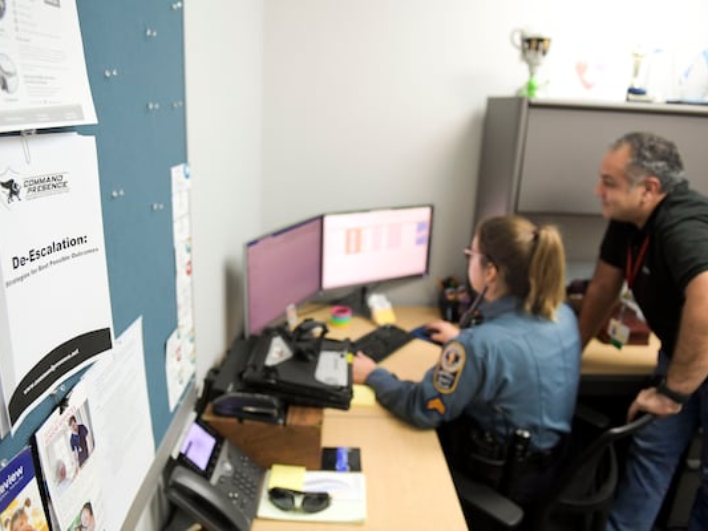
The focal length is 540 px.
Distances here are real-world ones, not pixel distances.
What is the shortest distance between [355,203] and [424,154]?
373mm

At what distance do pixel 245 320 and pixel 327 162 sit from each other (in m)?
0.91

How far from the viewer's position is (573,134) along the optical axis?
80.6 inches

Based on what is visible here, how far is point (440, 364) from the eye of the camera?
152 centimetres

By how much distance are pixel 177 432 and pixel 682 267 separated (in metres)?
1.47

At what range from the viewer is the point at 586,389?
206cm

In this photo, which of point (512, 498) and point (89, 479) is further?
point (512, 498)

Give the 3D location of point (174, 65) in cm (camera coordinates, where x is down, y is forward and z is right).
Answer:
(-41, 109, -36)

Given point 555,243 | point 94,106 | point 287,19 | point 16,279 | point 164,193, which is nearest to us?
point 16,279

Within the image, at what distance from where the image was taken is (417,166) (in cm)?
240

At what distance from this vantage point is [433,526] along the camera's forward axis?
122 centimetres

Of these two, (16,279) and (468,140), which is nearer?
(16,279)

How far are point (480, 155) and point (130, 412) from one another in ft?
6.26

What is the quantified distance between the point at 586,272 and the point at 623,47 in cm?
101

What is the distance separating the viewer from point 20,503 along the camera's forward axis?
23.7 inches

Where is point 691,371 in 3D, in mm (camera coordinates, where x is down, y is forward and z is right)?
(318, 1647, 1014)

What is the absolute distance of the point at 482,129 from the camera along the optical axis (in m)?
2.36

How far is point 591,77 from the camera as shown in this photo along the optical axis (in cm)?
234

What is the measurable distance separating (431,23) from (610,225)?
1.08 meters

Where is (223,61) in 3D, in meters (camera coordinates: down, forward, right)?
(-0.60, 1.57, -0.38)

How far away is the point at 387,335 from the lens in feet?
7.07

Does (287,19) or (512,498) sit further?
(287,19)

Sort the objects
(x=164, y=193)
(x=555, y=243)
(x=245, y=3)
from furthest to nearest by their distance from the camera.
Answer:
(x=245, y=3) > (x=555, y=243) > (x=164, y=193)
